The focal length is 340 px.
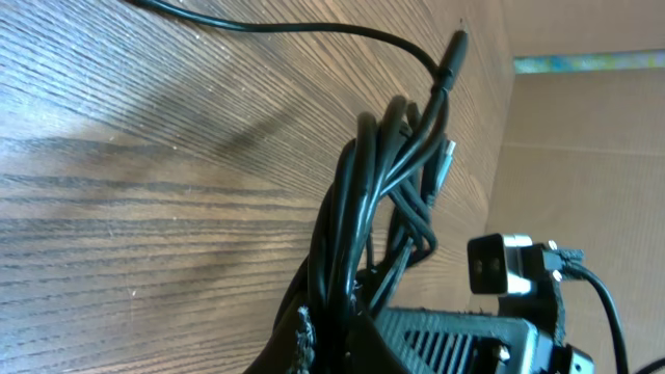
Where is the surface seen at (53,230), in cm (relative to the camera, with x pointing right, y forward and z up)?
(-12.7, 15.2, -1.9)

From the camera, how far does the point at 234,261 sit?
0.782ft

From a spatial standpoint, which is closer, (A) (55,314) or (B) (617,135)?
(A) (55,314)

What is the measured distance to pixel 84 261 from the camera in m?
0.163

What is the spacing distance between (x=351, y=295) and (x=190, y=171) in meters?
0.152

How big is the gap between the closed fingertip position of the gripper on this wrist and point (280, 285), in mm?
196

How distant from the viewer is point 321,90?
11.29 inches

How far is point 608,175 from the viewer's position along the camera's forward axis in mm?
786

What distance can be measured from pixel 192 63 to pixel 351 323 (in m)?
0.178

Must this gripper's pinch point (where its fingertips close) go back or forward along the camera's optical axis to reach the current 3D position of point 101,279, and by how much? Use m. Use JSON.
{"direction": "forward", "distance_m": 0.075}

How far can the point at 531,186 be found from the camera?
87.2 cm

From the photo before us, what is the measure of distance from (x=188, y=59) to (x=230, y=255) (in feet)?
0.419

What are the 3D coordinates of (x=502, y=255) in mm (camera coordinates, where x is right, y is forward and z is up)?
(110, 219, -44)

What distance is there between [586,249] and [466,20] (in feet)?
1.997

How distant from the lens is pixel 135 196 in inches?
7.01

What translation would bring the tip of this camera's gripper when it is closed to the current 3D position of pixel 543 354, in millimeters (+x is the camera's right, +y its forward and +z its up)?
(107, 73, -51)

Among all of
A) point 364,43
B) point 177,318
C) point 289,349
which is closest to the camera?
point 289,349

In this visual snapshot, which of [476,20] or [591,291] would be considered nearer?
[476,20]

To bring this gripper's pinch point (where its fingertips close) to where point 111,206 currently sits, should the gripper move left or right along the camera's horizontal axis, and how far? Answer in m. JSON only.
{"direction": "left", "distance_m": 0.111}

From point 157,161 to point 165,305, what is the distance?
8.7cm

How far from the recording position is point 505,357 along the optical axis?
16.2cm

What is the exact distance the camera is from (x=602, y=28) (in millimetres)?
713

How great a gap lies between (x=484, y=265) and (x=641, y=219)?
77.0 centimetres

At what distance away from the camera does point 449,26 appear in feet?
1.624

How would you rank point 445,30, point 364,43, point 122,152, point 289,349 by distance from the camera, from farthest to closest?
point 445,30 > point 364,43 > point 122,152 > point 289,349

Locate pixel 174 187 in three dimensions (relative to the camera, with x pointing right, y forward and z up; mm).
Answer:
(-92, 195, 0)

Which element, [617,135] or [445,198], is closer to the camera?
[445,198]
